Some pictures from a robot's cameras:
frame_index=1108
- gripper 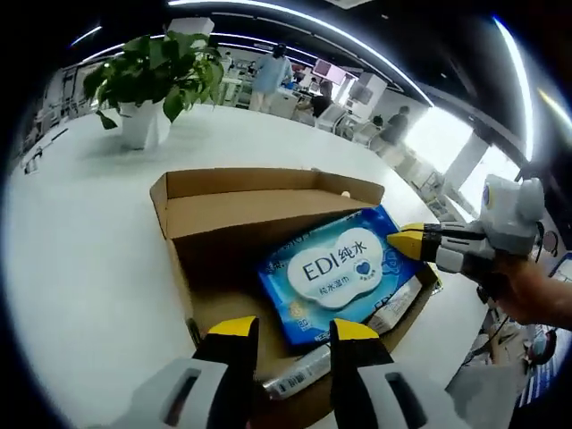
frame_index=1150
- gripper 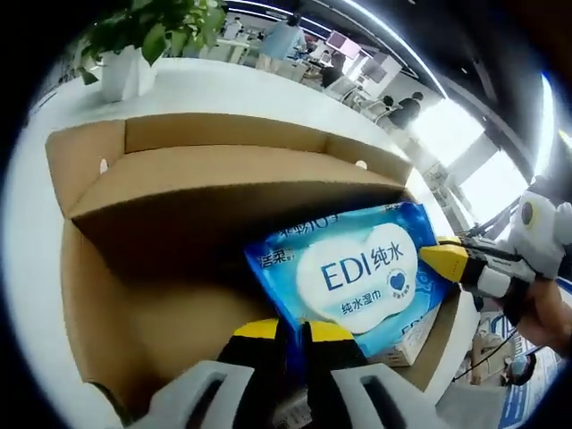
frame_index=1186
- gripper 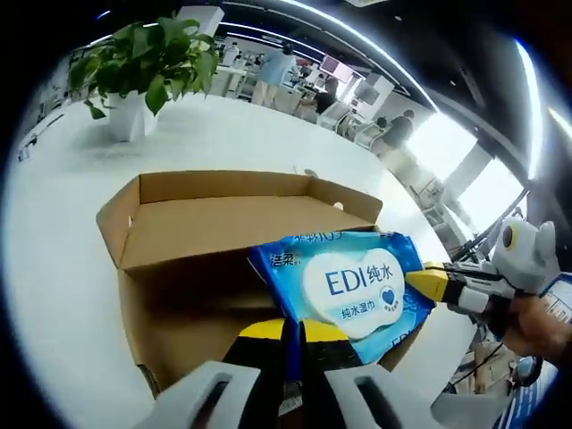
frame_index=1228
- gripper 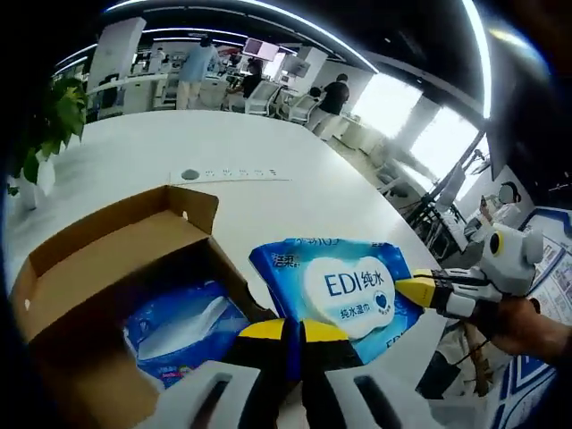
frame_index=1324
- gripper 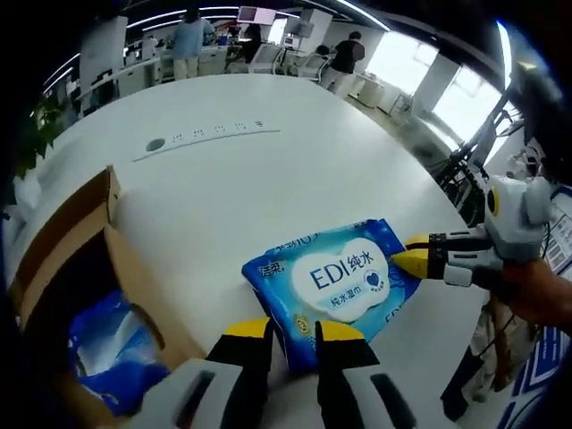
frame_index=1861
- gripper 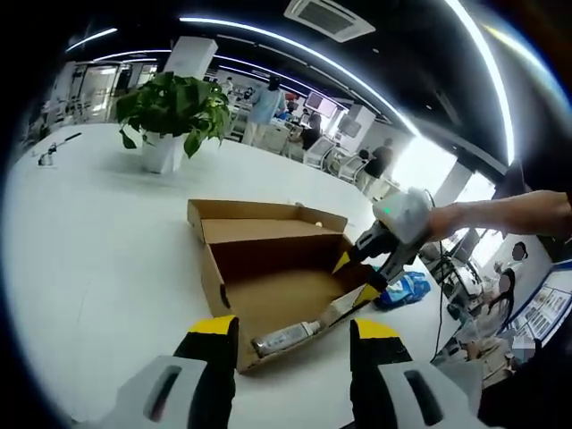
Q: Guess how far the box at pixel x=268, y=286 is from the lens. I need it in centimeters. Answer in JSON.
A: {"value_cm": 32.0}
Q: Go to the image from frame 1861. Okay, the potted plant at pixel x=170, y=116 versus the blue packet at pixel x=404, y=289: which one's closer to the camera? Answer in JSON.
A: {"value": "potted plant"}
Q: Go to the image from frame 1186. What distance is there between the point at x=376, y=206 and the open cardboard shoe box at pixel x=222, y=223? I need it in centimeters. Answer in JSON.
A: {"value_cm": 21.1}
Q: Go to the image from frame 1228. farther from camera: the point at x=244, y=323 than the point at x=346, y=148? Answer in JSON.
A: {"value": false}
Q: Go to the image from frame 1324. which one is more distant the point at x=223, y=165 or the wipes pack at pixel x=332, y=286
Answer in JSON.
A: {"value": "point at x=223, y=165"}
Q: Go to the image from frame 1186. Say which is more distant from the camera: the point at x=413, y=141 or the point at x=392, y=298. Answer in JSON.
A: {"value": "point at x=413, y=141"}
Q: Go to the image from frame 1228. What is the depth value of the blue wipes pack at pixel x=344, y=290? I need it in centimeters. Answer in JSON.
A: {"value_cm": 13.0}
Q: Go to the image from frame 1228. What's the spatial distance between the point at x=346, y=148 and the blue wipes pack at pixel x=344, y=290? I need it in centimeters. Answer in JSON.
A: {"value_cm": 399.3}
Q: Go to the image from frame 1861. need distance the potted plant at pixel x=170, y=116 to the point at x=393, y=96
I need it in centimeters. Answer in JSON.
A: {"value_cm": 477.0}
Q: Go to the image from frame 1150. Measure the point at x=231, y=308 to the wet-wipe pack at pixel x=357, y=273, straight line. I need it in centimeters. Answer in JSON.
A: {"value_cm": 9.6}
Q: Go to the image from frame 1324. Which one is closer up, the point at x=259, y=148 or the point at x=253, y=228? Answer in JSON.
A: {"value": "point at x=253, y=228"}
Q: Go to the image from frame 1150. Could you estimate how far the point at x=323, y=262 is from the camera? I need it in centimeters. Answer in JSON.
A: {"value_cm": 11.5}
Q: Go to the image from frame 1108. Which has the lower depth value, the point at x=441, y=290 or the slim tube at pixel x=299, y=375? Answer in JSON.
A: {"value": "slim tube at pixel x=299, y=375"}
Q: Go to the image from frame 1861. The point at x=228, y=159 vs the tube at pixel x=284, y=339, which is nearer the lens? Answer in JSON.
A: {"value": "tube at pixel x=284, y=339"}
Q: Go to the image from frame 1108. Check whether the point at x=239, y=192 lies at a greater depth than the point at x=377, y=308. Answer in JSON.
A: {"value": true}
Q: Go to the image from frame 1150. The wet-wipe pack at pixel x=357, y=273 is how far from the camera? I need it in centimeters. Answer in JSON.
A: {"value_cm": 11.6}
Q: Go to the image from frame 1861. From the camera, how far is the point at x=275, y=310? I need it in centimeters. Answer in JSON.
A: {"value_cm": 28.6}
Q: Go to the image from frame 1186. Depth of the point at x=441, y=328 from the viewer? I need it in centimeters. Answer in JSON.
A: {"value_cm": 31.6}
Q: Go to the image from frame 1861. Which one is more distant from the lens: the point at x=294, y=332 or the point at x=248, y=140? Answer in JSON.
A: {"value": "point at x=248, y=140"}
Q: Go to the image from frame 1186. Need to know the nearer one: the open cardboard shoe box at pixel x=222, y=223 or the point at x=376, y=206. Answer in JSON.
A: {"value": "open cardboard shoe box at pixel x=222, y=223"}
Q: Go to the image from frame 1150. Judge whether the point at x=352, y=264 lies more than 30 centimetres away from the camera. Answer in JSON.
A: {"value": false}
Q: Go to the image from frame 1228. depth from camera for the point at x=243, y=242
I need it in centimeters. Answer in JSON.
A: {"value_cm": 29.5}
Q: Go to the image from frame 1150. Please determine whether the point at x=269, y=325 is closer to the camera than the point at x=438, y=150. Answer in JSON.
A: {"value": true}
